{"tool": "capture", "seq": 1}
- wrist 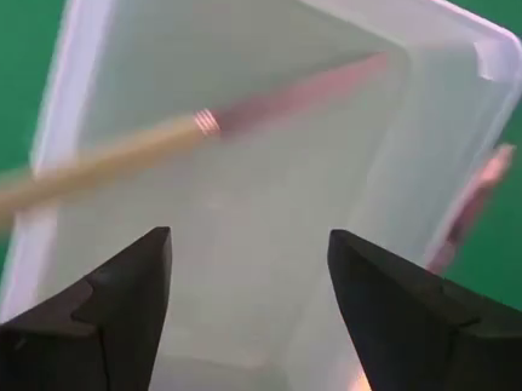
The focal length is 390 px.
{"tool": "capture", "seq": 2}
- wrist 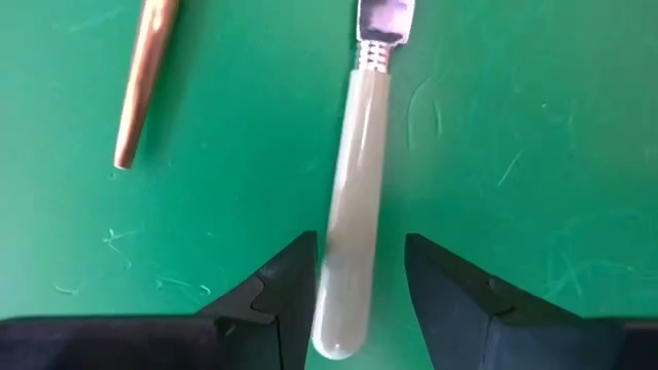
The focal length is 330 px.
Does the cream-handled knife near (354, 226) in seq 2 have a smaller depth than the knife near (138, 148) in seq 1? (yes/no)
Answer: yes
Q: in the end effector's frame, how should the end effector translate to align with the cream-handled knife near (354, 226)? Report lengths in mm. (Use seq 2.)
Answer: 3 mm to the left; 7 mm up
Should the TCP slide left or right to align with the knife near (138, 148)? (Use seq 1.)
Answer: left
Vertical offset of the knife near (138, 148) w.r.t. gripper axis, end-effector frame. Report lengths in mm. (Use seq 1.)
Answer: 11 mm up
